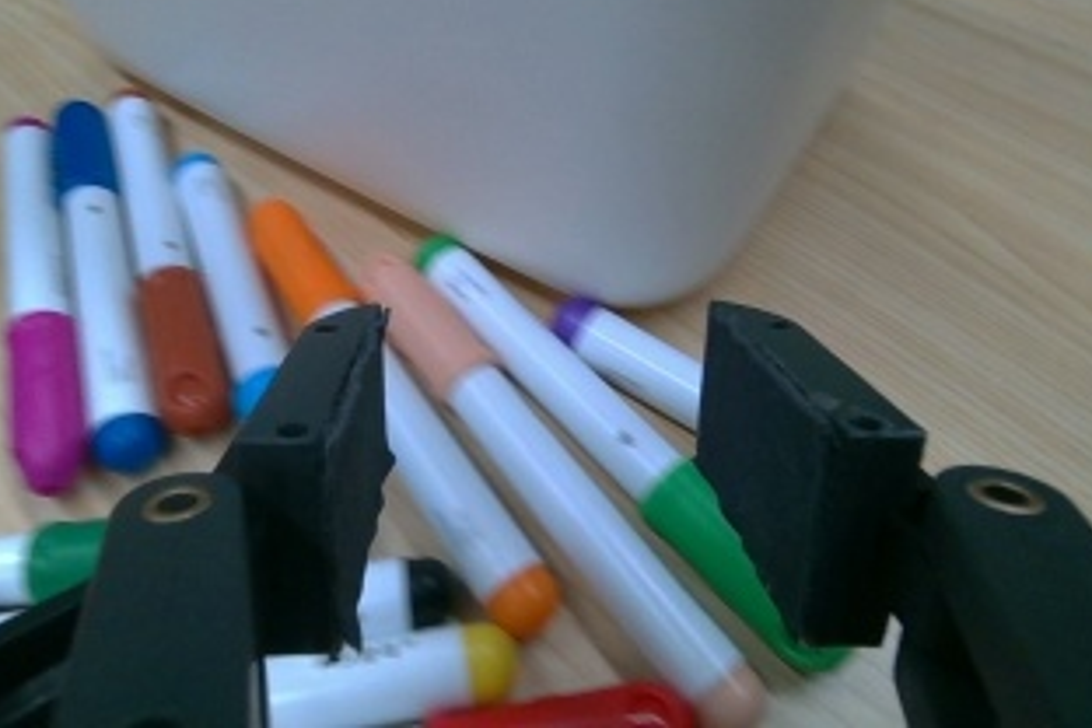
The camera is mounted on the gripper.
Splitting the picture with one vertical line so the green cap located at (680, 505) and the purple marker located at (47, 411) land on different sides, which side gets the purple marker located at (47, 411): right or left?
Answer:
left
To move the purple marker located at (47, 411) farther from the middle of the picture, which way would it have to go, left or right?
Answer:
left
